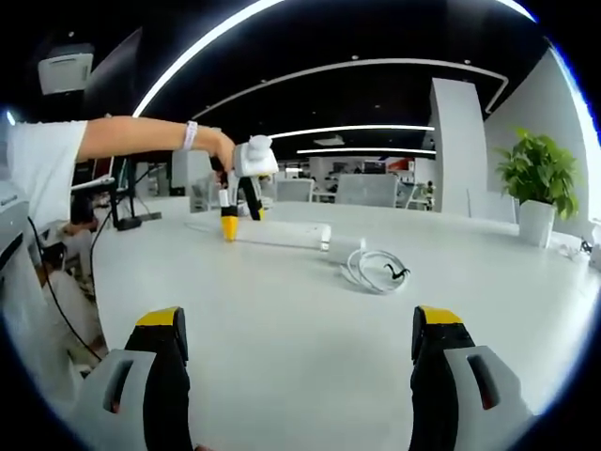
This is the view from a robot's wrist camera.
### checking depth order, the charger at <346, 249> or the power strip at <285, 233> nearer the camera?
the charger

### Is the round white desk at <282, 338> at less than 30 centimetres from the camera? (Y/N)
Y

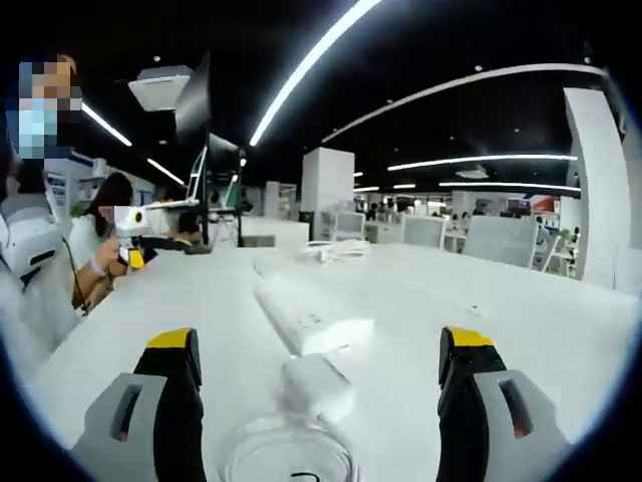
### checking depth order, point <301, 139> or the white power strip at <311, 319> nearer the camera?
the white power strip at <311, 319>

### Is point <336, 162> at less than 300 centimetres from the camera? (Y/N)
N

